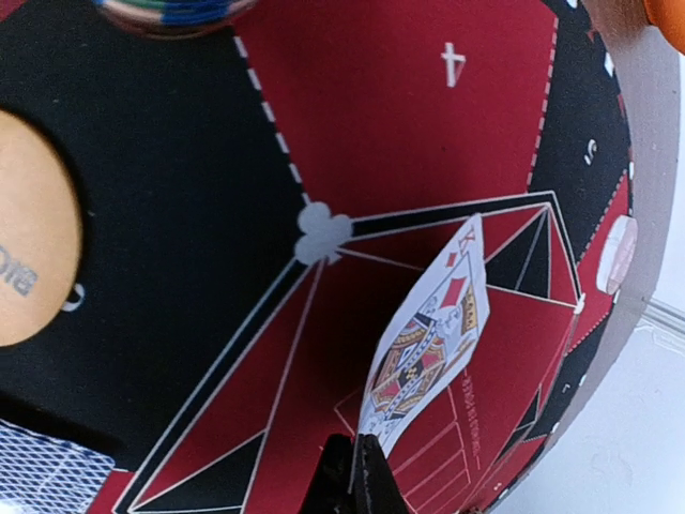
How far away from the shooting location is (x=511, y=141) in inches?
4.56

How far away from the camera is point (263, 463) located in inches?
4.14

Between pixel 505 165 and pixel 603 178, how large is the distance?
10.8cm

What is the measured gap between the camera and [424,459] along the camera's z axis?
6.42 inches

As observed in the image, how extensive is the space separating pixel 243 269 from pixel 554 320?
188 millimetres

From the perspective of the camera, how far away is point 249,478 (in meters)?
0.10

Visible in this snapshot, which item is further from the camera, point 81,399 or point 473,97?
point 473,97

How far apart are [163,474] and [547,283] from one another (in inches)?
7.29

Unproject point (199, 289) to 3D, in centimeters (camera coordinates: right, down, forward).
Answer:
(-3.3, 0.8, 7.7)

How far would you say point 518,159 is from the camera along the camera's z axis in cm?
12.1

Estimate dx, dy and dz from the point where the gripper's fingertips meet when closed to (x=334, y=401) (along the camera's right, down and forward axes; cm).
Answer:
(-0.6, -0.7, 2.0)

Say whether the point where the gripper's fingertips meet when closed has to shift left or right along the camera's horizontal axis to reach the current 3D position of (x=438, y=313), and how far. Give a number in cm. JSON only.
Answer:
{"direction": "right", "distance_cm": 2.7}

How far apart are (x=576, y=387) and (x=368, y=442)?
0.32 meters

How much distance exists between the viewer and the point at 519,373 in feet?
0.61

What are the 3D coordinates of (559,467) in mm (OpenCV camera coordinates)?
(291, 293, 381)

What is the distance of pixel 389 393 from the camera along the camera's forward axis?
0.11 meters

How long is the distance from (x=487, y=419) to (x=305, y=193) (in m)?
0.18

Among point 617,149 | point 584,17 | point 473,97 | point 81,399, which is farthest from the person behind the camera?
point 617,149

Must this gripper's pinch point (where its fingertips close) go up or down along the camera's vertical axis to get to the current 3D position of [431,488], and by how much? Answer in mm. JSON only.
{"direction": "down", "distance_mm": 90}

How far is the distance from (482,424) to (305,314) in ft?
0.50

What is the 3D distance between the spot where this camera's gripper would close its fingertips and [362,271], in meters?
0.05

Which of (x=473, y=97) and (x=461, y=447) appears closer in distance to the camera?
(x=473, y=97)

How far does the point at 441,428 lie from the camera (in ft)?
0.52

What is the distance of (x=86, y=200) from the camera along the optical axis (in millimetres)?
57

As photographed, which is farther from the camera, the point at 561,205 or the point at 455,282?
the point at 561,205

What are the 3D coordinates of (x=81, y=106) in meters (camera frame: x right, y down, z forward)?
(-0.050, -0.027, 0.051)

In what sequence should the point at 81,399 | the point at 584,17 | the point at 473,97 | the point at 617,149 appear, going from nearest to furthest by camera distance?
the point at 81,399 < the point at 473,97 < the point at 584,17 < the point at 617,149
